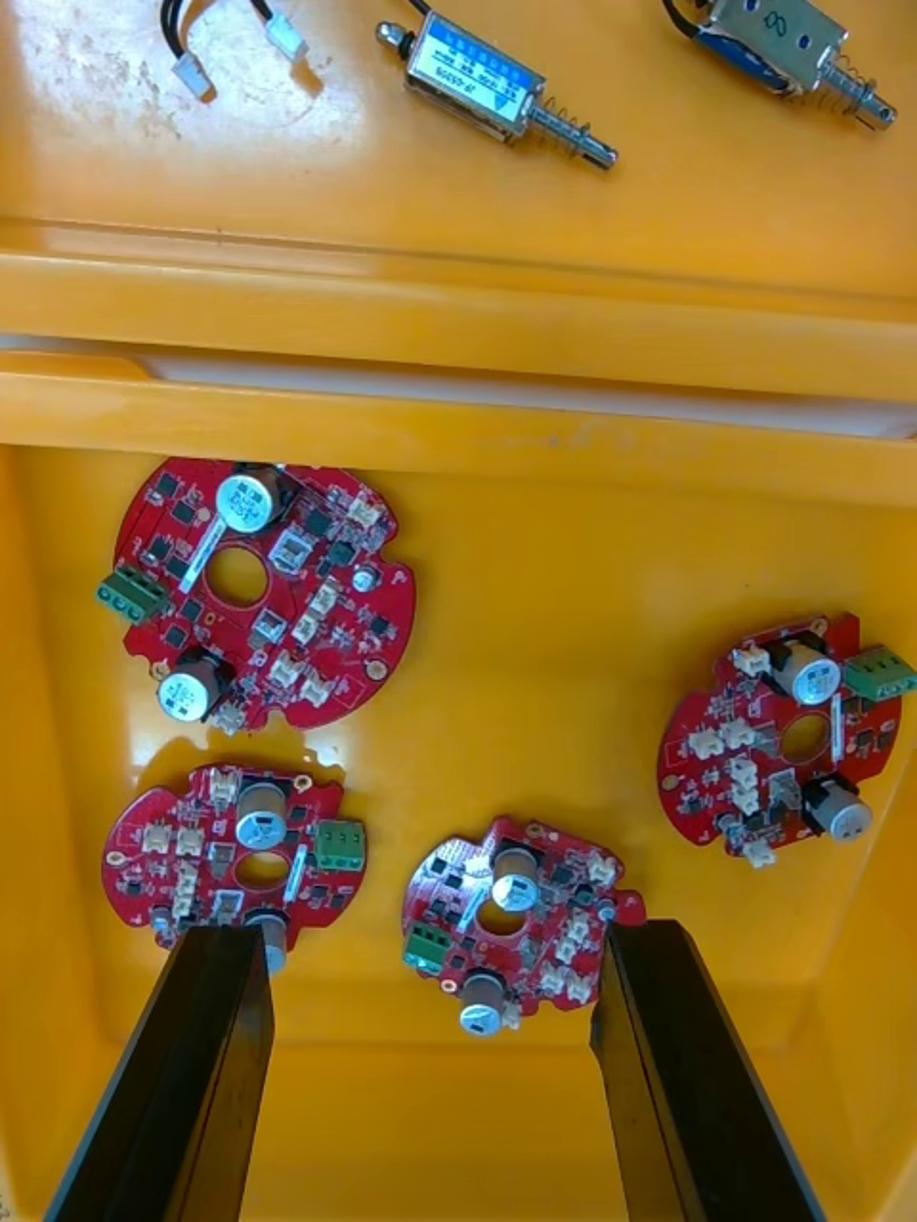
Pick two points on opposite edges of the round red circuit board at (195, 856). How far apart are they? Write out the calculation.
True span: about 8.9 cm
Edges: (104, 855), (364, 859)
Span in pixels = sqrt((364 - 104)^2 + (859 - 855)^2) = 260 px
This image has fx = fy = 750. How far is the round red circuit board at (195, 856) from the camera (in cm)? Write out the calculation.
Depth = focal length * true span / span in pixels = 750 * 8.9 / 260 = 25.7 cm
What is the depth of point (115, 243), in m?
0.180
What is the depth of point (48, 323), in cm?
14.0
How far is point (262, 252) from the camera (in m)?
0.188
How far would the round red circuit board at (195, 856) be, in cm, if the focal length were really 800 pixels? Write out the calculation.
Depth = focal length * true span / span in pixels = 800 * 8.9 / 260 = 27.4 cm
